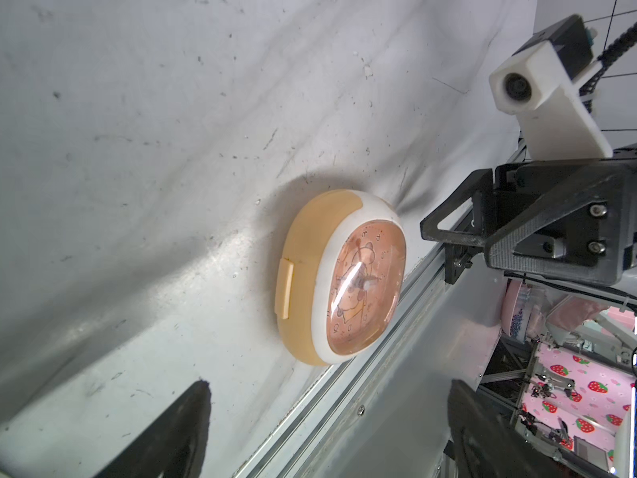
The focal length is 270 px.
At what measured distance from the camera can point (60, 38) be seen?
81 mm

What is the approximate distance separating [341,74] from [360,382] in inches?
9.65

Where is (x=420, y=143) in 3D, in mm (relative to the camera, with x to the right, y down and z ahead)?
(94, -83, 248)

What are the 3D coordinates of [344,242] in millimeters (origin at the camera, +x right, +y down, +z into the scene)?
(14, 2, 142)

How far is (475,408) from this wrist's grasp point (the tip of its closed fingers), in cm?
4.8

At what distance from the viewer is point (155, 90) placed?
0.326 ft

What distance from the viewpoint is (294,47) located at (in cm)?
13.5

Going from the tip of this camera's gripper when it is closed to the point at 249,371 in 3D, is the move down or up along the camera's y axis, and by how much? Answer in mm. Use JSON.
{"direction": "down", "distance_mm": 24}

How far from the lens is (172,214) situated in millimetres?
113

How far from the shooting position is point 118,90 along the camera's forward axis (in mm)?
92

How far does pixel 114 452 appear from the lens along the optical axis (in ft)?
0.39

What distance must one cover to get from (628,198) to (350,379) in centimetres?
22.6

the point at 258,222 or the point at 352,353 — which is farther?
the point at 352,353

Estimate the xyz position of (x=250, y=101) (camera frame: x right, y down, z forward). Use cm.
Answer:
(-3.1, -6.0, 12.5)

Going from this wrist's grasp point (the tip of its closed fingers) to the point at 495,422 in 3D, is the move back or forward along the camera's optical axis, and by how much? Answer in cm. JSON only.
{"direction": "back", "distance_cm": 2.3}

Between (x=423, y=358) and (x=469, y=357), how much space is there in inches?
10.58

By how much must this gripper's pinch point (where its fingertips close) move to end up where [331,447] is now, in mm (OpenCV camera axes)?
(11, 127, 149)

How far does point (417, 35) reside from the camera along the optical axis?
207 millimetres

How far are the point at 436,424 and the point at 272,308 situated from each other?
475 mm

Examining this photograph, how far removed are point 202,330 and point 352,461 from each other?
0.24 meters

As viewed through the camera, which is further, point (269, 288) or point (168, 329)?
point (269, 288)

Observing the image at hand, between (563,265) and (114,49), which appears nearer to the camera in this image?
(114,49)

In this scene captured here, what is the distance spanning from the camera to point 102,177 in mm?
94

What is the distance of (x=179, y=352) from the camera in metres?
0.13

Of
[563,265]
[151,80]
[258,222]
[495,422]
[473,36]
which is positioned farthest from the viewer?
[473,36]

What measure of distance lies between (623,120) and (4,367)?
0.75 m

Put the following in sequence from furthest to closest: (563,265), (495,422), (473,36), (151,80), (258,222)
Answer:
(473,36) → (563,265) → (258,222) → (151,80) → (495,422)
